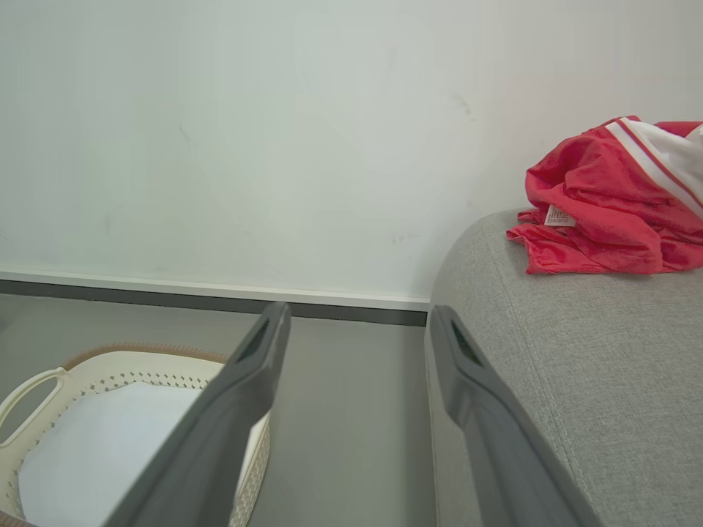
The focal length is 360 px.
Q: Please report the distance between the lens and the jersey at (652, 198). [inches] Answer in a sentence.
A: The jersey at (652, 198) lies at roughly 11 inches from the camera.
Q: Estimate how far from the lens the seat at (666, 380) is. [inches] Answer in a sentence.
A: The seat at (666, 380) has a depth from the camera of 8 inches.
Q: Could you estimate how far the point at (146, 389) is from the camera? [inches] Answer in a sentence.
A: The point at (146, 389) sits 21 inches from the camera.
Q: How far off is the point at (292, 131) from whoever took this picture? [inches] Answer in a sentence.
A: The scene depth at the point at (292, 131) is 23 inches.
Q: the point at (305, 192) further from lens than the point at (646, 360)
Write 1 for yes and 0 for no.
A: 1
